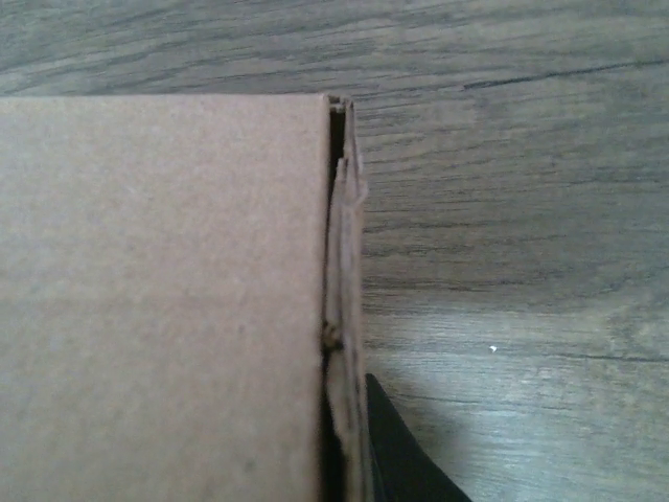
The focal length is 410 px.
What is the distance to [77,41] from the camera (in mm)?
204

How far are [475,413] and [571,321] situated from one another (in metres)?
0.051

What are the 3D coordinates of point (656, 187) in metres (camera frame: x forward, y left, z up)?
(0.141, -0.114, 0.022)

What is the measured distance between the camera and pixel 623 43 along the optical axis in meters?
0.142

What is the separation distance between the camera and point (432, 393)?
164 millimetres

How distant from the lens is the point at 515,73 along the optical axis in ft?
0.498

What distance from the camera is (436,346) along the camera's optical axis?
163 millimetres

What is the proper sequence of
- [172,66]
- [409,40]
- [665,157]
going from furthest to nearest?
[172,66]
[409,40]
[665,157]

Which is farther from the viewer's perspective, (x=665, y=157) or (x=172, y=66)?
(x=172, y=66)

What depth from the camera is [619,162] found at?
0.472 feet

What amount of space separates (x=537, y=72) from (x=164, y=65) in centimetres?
16.3

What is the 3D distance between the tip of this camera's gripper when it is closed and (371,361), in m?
0.077

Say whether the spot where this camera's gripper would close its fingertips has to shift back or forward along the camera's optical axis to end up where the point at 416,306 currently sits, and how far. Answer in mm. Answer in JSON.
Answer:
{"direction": "forward", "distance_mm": 69}

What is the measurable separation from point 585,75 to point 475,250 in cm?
7.4

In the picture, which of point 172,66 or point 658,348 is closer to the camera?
point 658,348

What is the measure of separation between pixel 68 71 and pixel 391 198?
179 mm

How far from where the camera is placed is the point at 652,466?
14.4 cm

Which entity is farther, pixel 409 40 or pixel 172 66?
pixel 172 66

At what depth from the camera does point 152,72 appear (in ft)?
0.634

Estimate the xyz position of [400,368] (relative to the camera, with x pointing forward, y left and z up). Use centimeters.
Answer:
(16.7, -2.8, -4.8)

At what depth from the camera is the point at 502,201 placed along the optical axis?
155 mm

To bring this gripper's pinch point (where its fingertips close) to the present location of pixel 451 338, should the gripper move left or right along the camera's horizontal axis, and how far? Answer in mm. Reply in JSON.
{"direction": "right", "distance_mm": 45}

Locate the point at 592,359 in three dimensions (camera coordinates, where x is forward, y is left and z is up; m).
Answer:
(0.148, -0.095, -0.040)

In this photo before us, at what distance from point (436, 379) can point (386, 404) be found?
0.310ft

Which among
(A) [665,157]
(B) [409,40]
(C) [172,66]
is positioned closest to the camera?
(A) [665,157]

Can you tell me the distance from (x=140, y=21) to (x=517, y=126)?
7.05 inches

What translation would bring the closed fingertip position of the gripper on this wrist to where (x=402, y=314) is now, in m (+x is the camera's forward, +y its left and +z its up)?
(0.071, -0.027, 0.009)
